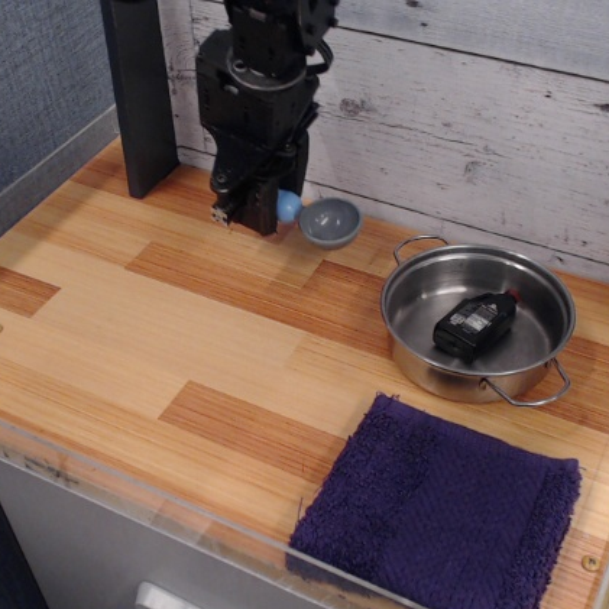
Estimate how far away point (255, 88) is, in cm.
43.2
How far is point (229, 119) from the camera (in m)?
0.466
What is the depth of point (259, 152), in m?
0.466
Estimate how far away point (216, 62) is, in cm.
44.0
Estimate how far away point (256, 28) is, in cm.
41.3
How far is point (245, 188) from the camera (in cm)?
47.6
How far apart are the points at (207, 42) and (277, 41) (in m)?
0.051
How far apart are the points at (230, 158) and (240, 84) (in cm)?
4.3
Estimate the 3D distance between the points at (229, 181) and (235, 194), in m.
0.020
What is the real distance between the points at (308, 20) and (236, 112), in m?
0.069
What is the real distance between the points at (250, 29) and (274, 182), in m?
0.090
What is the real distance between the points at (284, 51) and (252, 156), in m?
0.064
